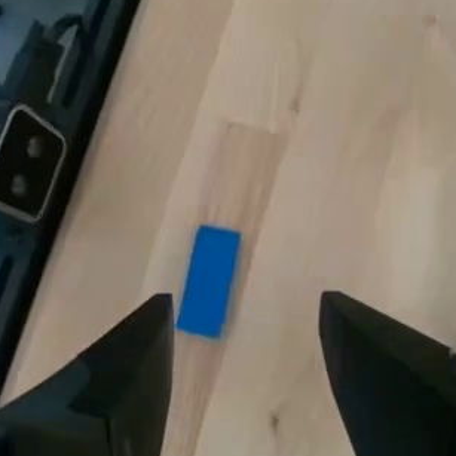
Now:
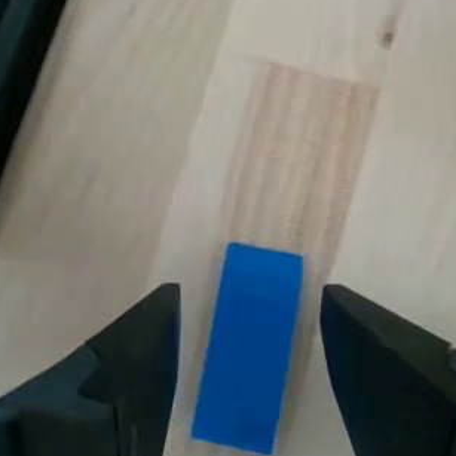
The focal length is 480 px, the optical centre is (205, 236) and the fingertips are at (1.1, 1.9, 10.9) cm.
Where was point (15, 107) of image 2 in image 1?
[81, 147]
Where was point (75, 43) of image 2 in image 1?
[115, 112]
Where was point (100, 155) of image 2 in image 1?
[129, 176]
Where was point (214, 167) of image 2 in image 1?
[193, 183]
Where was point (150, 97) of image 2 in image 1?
[159, 143]
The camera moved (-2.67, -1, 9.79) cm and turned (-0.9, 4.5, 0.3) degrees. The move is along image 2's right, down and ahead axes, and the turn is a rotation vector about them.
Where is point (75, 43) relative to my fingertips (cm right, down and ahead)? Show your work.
In image 1: (115, 112)
Lens distortion: small
With the camera's turn undone = (115, 112) rotated by (0.9, -4.5, -0.3) degrees = (74, 102)
Disparity in y = 102 - 43 = 59 px
Pixels from centre = 102 - 236 = -134 px
Depth = (focal length · move down - pixels from centre · move ahead) / disparity = (480 · (-1) - (-134) · 9.79) / 59 = (-480 - (-1311.86)) / 59 = 831.86 / 59 = 14.1 cm
Right of the camera = (x - centre x) · depth / focal length = (75 - 205) · 14.1 / 480 = -3.8 cm
Down from the camera = (y - centre y) · depth / focal length = (43 - 236) · 14.1 / 480 = -5.7 cm
Offset = (right, down, depth) - fingertips = (-3.8, -5.7, 14.1) - (1.1, 1.9, 10.9) = (-4.9, -7.6, 3.2) cm
Between the fingers? no
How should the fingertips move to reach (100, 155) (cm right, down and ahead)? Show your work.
In image 1: (129, 176)
Lens distortion: small
With the camera's turn undone = (129, 176) rotated by (0.9, -4.5, -0.3) degrees = (89, 168)
Disparity in y = 168 - 155 = 13 px
Pixels from centre = 168 - 236 = -68 px
Depth = (focal length · move down - pixels from centre · move ahead) / disparity = (480 · (-1) - (-68) · 9.79) / 13 = (-480 - (-665.72)) / 13 = 185.72 / 13 = 14.3 cm
Right of the camera = (x - centre x) · depth / focal length = (100 - 205) · 14.3 / 480 = -3.1 cm
Down from the camera = (y - centre y) · depth / focal length = (155 - 236) · 14.3 / 480 = -2.4 cm
Offset = (right, down, depth) - fingertips = (-3.1, -2.4, 14.3) - (1.1, 1.9, 10.9) = (-4.2, -4.3, 3.4) cm
Between the fingers? no
